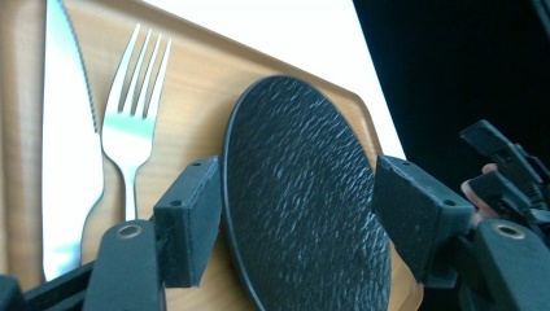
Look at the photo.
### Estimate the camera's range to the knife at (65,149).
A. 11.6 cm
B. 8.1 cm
A

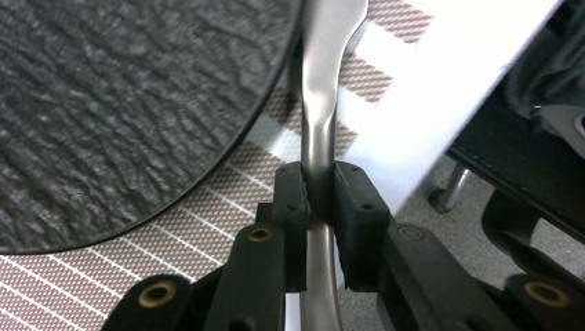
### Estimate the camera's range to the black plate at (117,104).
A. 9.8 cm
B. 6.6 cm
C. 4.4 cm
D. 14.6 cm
A

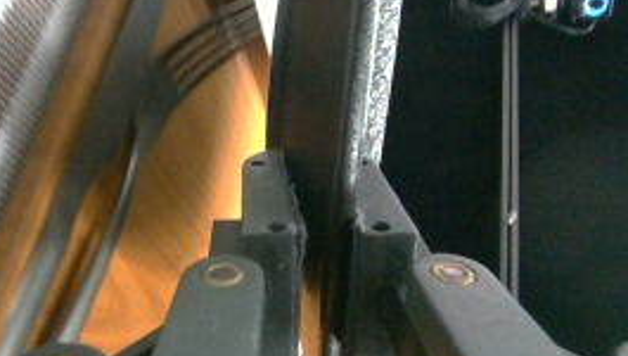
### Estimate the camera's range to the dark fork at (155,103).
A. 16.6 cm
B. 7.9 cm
A

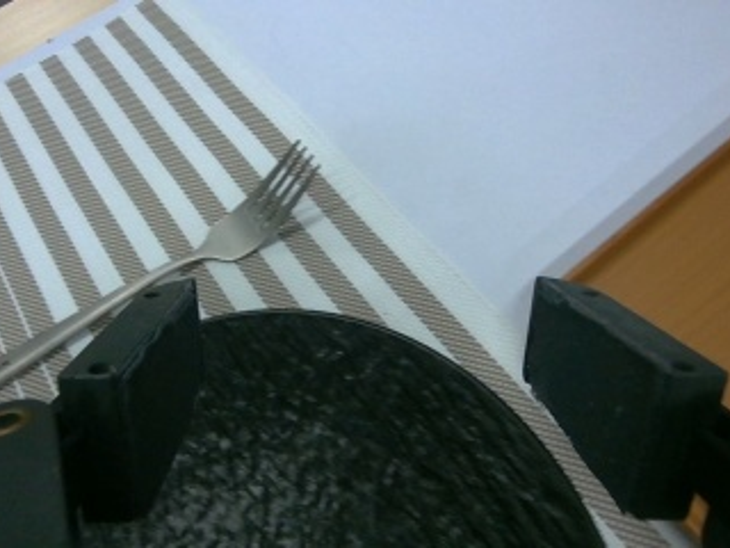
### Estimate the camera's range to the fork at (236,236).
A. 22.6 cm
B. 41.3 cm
A

